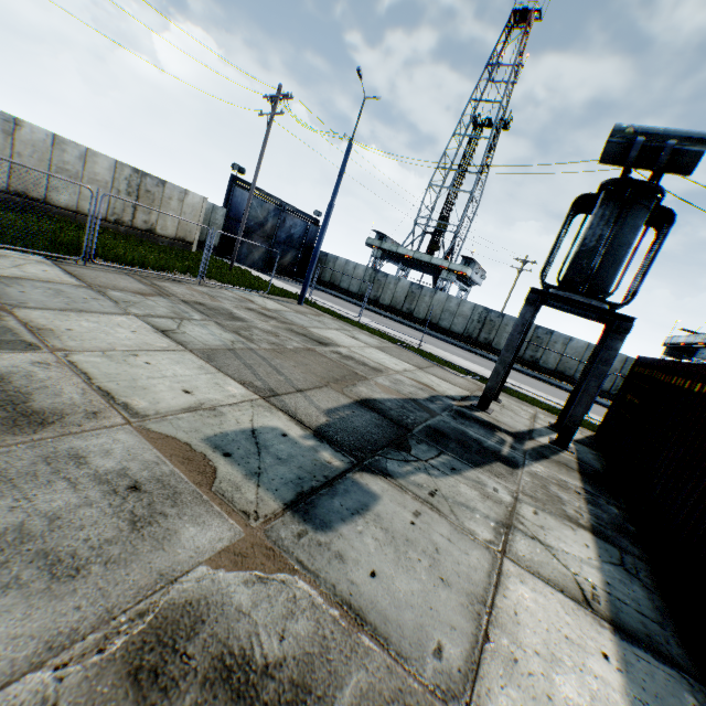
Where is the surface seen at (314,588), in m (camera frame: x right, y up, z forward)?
(-0.30, -1.87, 2.80)

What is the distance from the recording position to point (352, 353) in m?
11.4

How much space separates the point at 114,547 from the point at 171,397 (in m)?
2.54

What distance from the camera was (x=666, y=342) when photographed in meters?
35.1

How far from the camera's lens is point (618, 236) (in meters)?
8.35

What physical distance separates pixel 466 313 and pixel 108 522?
2981 centimetres

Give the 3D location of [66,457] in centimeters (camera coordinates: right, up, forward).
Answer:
(-260, -95, 321)

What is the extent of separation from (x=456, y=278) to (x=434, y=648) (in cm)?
4081

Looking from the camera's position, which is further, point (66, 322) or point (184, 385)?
point (66, 322)

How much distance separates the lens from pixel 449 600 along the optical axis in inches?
124

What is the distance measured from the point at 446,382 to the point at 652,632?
8.68 metres

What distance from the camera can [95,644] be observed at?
1.99 metres

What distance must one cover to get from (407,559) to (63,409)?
12.9 ft

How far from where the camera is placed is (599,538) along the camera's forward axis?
5.21 metres

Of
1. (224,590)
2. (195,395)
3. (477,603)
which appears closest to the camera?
(224,590)

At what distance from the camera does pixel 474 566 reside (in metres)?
3.70

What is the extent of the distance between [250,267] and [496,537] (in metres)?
30.0

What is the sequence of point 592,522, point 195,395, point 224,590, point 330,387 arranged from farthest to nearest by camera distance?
point 330,387 > point 592,522 > point 195,395 > point 224,590

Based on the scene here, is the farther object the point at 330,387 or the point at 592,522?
the point at 330,387

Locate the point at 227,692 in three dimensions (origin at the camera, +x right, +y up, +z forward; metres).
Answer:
(-0.70, -1.91, 1.99)

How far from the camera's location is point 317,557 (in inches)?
122

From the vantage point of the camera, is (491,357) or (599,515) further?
(491,357)

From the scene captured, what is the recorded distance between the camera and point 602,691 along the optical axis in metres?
2.81
